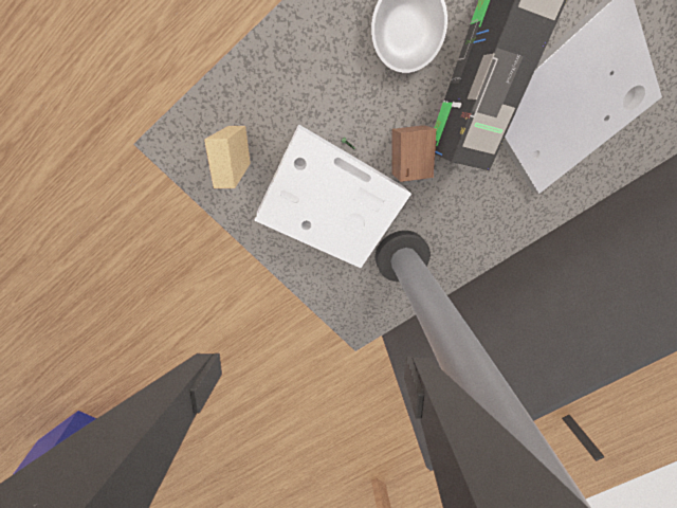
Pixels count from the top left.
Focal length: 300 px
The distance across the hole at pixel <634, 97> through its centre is 3.1 centimeters.
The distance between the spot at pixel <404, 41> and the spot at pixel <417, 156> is 13.3 centimeters.
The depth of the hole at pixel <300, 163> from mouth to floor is 2.4 centimeters.
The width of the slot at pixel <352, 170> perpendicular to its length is 1.1 centimeters.
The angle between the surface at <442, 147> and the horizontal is 90°.
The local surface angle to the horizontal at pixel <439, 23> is 54°.
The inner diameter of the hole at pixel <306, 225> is 1.5 centimeters.
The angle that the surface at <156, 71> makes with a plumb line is 90°.
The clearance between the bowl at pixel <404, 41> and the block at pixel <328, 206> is 11.0 centimeters.
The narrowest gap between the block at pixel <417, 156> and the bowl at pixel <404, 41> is 6.4 centimeters.
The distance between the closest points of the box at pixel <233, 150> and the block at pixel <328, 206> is 3.5 centimeters.
